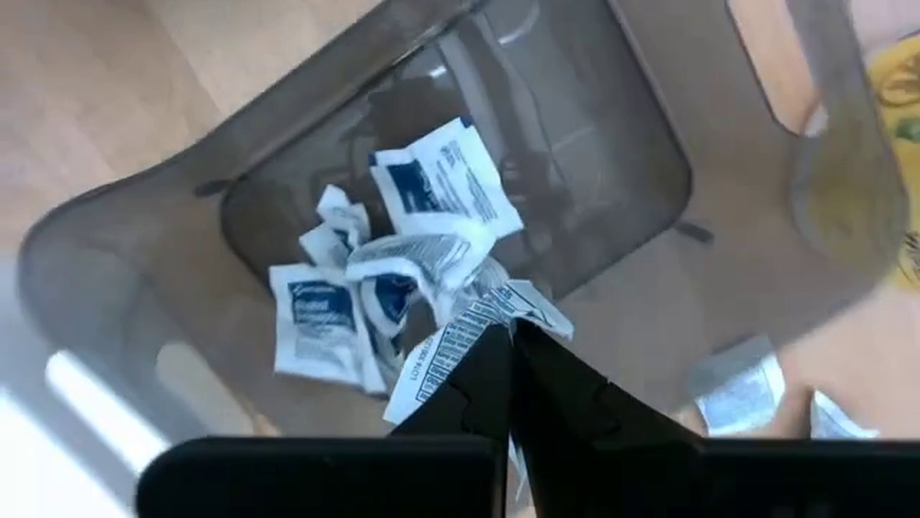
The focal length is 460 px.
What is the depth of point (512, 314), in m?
0.111
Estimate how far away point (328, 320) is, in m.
0.179
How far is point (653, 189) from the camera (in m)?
0.195
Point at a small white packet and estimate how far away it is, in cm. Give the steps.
Position in the image: (436, 177)
Edge pixels: (389, 216), (496, 170)
Size in pixels = √((496 − 389)² + (216 − 170)²) = 116 px
True size ≈ 4.5 cm
Distance = focal length × true size / size in pixels = 460 × 4.5 / 116 = 17.8 cm
